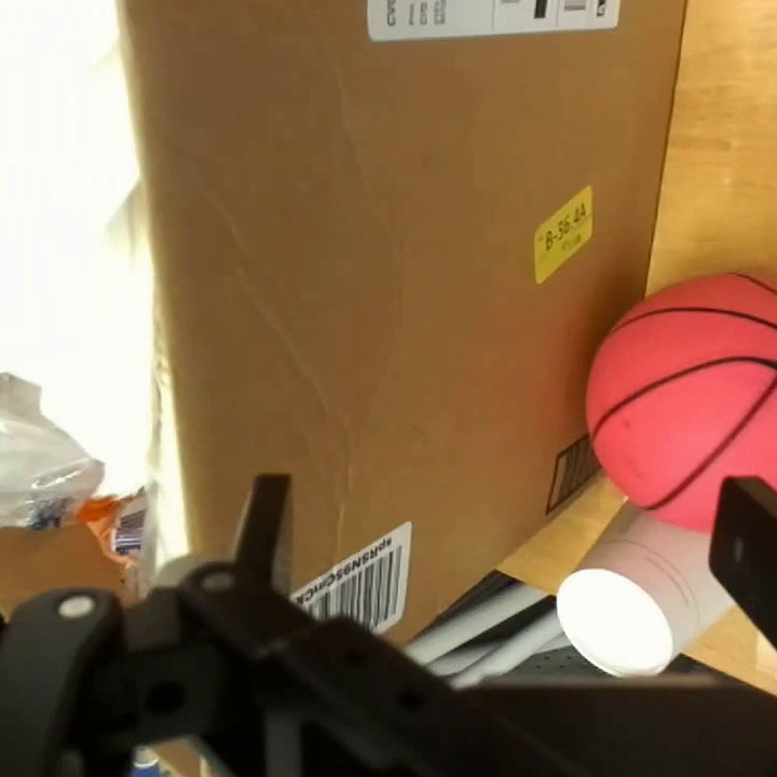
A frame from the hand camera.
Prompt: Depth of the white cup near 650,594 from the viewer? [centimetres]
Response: 36.7 centimetres

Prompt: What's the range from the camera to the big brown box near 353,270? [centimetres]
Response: 25.7 centimetres

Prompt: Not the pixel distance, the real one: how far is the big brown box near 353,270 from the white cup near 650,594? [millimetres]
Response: 221 millimetres

